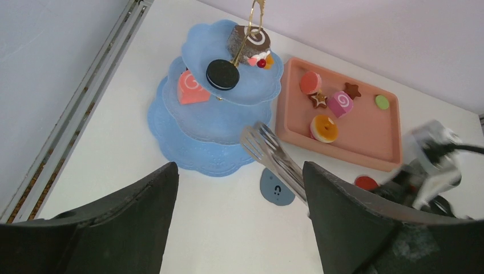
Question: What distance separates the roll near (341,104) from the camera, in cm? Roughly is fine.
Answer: About 60 cm.

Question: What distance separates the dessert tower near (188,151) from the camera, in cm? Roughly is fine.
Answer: About 50 cm.

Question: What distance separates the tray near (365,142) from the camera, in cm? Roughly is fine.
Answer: About 63 cm.

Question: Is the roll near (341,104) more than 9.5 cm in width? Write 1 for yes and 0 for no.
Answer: 0

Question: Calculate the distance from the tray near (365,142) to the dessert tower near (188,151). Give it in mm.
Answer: About 447 mm.

